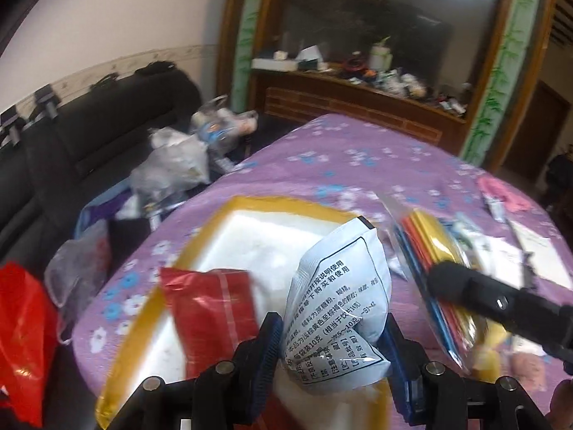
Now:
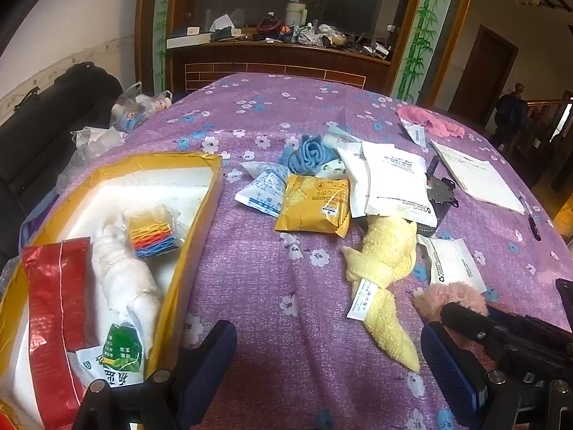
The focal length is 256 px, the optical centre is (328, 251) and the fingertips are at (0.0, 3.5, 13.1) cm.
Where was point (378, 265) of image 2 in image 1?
[494, 333]
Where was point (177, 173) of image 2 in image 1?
[326, 224]
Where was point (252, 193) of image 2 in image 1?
[400, 261]
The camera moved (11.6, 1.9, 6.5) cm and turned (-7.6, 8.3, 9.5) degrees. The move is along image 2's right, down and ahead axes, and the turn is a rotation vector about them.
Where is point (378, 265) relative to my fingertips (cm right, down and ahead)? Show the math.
Same point in image 1: (494, 333)
Lens distortion: too large to triangulate
Estimated depth ≈ 19.7 cm
Right of the camera = (x − centre x) × depth / focal length = (378 − 328) × 19.7 / 256 = 3.8 cm
Down from the camera = (y − centre y) × depth / focal length = (265 − 251) × 19.7 / 256 = 1.1 cm
From the fingertips = (right, down, depth) − fingertips = (3.8, 1.1, 19.7) − (0.0, 3.5, 13.1) = (3.8, -2.4, 6.6) cm
Would closing now pinch that exact spot? no
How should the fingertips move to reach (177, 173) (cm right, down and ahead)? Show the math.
Same point in image 1: (326, 224)
Lens distortion: too large to triangulate
Estimated depth ≈ 24.2 cm
Right of the camera ≈ -17.0 cm
Down from the camera ≈ -8.8 cm
From the fingertips = (right, down, depth) − fingertips = (-17.0, -8.8, 24.2) − (0.0, 3.5, 13.1) = (-17.0, -12.3, 11.1) cm
Would closing now pinch that exact spot? no
